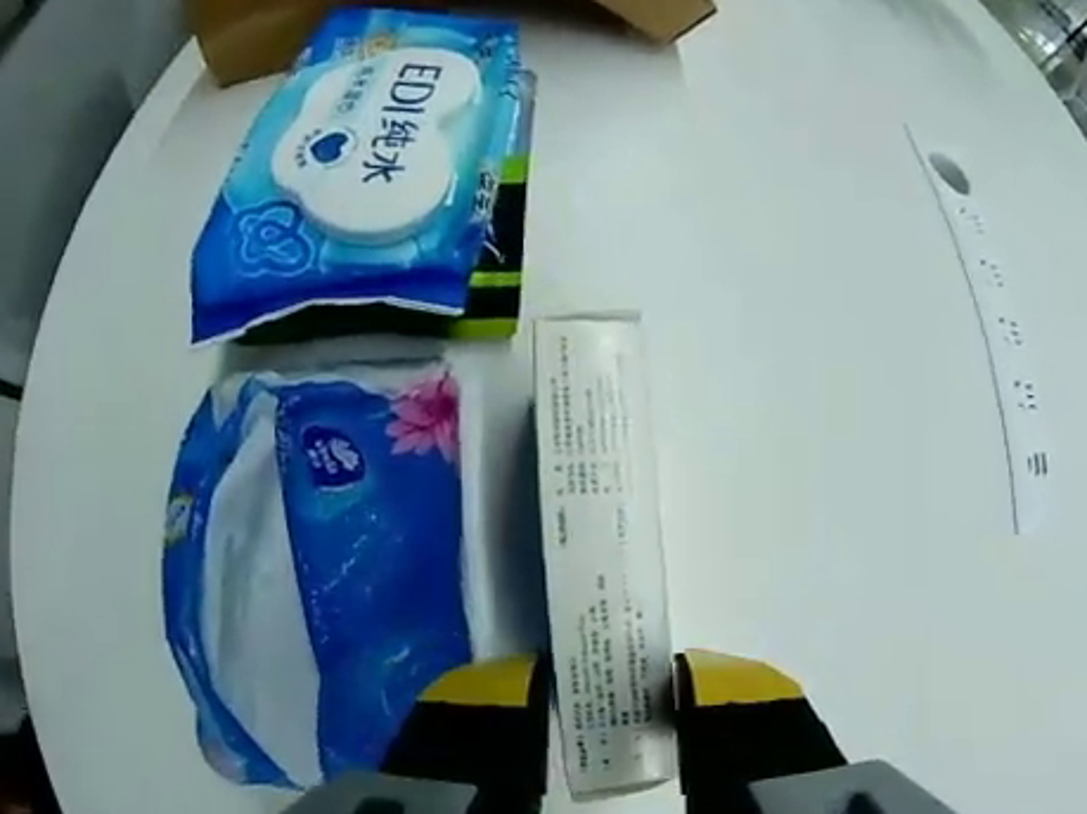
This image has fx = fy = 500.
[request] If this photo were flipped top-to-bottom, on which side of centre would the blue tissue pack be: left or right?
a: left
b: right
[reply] a
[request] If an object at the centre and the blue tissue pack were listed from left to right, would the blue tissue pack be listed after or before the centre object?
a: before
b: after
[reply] a
